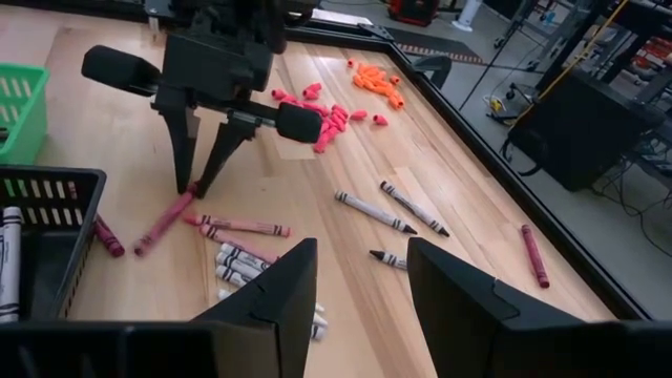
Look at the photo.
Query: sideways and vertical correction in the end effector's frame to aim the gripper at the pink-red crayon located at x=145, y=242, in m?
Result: left by 0.16 metres, down by 0.07 metres
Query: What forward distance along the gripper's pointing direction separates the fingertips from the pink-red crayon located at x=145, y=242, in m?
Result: 0.13 metres
